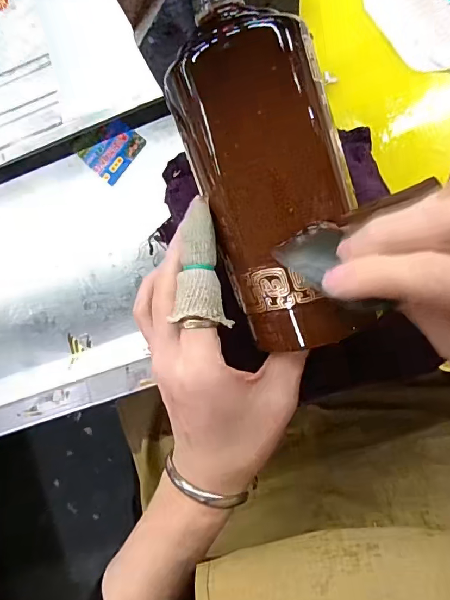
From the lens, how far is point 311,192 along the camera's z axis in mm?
229

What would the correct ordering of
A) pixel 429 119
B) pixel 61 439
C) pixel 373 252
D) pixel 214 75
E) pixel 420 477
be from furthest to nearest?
pixel 61 439, pixel 420 477, pixel 429 119, pixel 214 75, pixel 373 252

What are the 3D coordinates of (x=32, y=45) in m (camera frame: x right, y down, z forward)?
(-0.159, -0.210, 0.360)

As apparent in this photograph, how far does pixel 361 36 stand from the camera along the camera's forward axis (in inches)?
12.69

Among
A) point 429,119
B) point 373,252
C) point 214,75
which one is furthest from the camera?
point 429,119

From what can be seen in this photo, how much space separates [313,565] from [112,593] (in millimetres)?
143

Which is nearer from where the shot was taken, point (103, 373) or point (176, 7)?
point (176, 7)

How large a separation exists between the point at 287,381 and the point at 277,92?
154 millimetres

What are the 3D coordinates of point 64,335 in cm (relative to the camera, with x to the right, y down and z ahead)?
(-13.1, 2.9, 35.5)

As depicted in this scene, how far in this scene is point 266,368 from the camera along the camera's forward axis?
0.246 meters

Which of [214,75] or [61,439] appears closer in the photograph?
[214,75]

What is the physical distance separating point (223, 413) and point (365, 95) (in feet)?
0.833

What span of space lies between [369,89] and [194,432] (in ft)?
0.894

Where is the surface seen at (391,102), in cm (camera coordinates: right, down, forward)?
(12.1, -14.4, 31.7)

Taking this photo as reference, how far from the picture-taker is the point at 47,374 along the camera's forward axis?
35.5cm

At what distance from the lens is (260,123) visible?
0.226 metres

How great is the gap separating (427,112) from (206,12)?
17.6cm

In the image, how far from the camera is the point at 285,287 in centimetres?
22.1

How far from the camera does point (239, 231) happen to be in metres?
0.231

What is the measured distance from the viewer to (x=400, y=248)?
164 mm

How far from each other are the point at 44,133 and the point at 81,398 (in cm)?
21.3

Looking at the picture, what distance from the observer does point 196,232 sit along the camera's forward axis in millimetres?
228

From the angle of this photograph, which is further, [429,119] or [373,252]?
[429,119]
